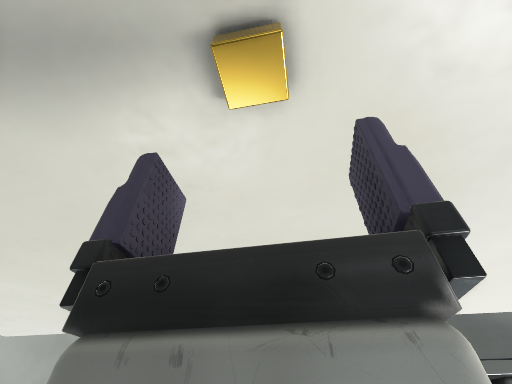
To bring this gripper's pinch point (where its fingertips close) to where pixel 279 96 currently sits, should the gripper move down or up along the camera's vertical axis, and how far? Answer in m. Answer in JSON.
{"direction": "up", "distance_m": 0.060}

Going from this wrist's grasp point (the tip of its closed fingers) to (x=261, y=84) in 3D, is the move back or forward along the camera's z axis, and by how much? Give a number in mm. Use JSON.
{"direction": "forward", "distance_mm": 56}

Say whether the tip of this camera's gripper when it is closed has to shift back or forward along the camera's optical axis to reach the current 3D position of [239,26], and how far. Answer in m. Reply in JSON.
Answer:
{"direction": "forward", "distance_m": 0.043}

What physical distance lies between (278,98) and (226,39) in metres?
0.055

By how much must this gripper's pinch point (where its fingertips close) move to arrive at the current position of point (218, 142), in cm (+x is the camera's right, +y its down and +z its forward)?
(-3.9, -3.6, 11.8)

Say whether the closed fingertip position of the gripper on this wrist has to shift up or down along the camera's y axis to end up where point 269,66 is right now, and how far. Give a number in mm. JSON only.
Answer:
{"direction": "up", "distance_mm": 75}

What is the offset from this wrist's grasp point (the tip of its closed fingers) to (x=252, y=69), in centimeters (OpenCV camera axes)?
(-0.3, -7.4, 4.7)

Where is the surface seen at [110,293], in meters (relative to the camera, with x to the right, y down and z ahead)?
(-0.040, 0.028, 0.068)

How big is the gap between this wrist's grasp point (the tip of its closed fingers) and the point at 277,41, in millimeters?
93

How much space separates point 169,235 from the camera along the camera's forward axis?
4.93 inches

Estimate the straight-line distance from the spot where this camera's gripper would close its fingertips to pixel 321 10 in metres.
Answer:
0.122

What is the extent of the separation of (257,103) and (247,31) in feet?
0.160

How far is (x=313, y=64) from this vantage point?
19.3 cm

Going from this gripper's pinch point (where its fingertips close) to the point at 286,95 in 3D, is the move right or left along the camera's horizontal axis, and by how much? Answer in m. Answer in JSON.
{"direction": "right", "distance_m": 0.023}

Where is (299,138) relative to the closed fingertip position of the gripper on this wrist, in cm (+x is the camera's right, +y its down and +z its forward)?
(4.2, -3.9, 11.4)

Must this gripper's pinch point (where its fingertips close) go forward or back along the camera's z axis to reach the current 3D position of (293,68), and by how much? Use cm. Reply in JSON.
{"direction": "forward", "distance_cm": 6.4}

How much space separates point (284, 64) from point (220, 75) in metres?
0.047

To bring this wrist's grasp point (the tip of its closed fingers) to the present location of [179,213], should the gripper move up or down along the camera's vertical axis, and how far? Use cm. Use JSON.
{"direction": "down", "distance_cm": 2.6}

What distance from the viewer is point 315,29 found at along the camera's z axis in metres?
0.175

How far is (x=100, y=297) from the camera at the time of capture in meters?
0.068
